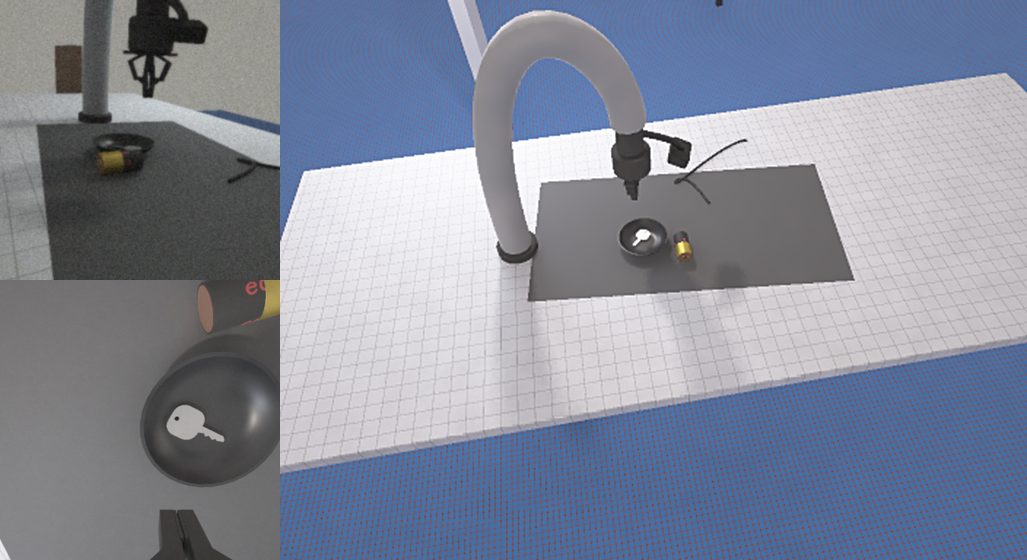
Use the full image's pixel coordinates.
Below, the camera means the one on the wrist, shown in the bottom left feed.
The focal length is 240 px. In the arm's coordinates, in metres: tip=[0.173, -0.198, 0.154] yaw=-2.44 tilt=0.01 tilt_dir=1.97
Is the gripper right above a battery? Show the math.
Battery: pixel (248, 301)
Spot straight below the gripper: (155, 444)
Error right in the image ≈ 0.049 m
Error up in the image ≈ 0.106 m
Image right, in the arm's axes = (cos(yaw), sin(yaw)) = (cos(-2.44), sin(-2.44)) = (-0.764, -0.645)
Image up, in the arm's axes = (-sin(yaw), cos(yaw)) = (0.645, -0.764)
Move = error right * image right + error up * image up = 0.049 * (-0.764, -0.645) + 0.106 * (0.645, -0.764) = (0.031, -0.113) m
New position = tip + move = (0.173, -0.198) + (0.031, -0.113) = (0.204, -0.311) m
Length of the move = sqrt(0.031^2 + (-0.113)^2) = 0.117 m
Lined up (within 0.02 m)? 0.117 >= 0.02, so no
